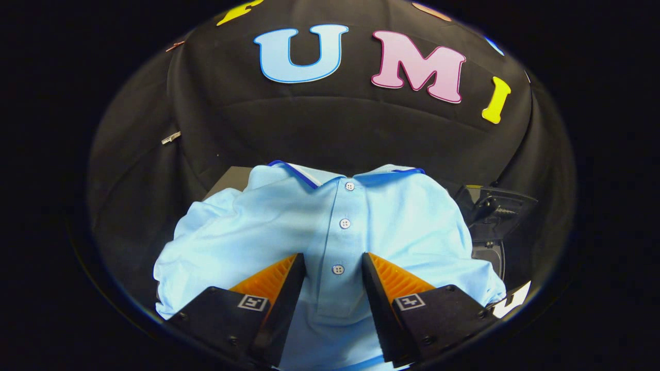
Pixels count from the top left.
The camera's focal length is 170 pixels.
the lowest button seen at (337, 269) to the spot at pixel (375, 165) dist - 67.1 cm
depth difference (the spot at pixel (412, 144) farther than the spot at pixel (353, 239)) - 49.4 cm
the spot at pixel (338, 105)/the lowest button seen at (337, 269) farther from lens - the spot at pixel (338, 105)
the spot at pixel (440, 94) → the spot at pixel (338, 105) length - 40.4 cm
